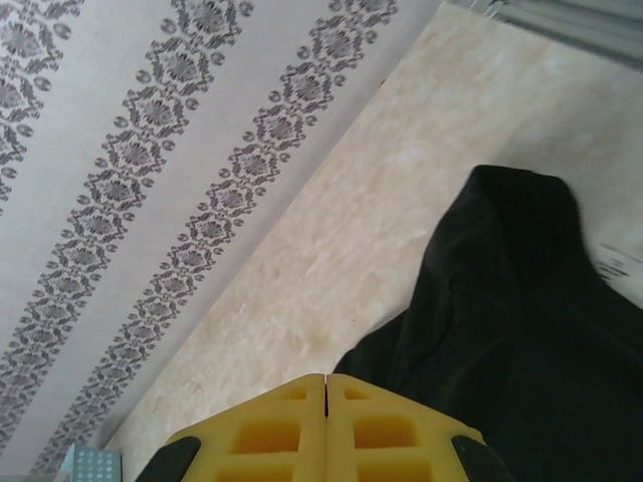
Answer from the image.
### How far from the camera would you say the small white tag at pixel (615, 263) is?
roughly 9.0 inches

### For pixel (104, 337) and pixel (612, 331), which is farther from the camera?
pixel (104, 337)

### Depth to pixel (546, 191), please.
roughly 10.4 inches

### how far away is pixel (640, 301) from the camera in this shot
roughly 8.4 inches

